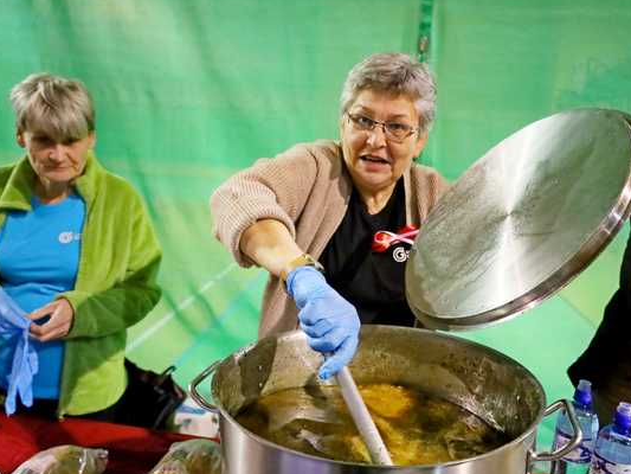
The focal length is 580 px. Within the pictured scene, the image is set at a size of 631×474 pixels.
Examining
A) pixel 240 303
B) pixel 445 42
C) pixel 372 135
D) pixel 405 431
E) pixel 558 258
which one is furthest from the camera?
pixel 240 303

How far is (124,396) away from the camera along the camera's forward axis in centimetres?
195

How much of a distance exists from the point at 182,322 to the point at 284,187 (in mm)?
1252

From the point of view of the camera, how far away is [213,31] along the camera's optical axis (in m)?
2.04

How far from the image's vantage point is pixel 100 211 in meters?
1.68

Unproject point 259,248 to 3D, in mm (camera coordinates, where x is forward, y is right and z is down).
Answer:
(1053, -101, 20)

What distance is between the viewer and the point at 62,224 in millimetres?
1657

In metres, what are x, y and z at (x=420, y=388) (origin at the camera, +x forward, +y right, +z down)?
(1.09, 0.20, 0.29)

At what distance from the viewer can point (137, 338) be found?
7.86 feet

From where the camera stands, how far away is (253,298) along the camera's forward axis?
2317 mm

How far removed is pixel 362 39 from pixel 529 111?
61cm

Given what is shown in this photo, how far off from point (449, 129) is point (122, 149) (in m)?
1.23

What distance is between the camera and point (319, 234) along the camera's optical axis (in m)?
1.39

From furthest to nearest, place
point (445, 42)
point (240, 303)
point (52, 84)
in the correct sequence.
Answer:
1. point (240, 303)
2. point (445, 42)
3. point (52, 84)

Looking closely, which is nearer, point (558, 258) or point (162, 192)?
point (558, 258)

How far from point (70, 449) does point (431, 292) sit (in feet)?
2.28

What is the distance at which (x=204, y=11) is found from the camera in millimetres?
2027

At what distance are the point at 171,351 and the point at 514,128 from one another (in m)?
1.58

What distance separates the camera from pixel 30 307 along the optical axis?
63.8 inches

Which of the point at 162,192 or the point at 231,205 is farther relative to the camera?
the point at 162,192

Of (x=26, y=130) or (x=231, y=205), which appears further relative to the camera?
(x=26, y=130)

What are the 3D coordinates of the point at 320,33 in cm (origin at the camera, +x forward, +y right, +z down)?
(199, 2, -70)

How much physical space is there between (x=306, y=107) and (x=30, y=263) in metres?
1.05
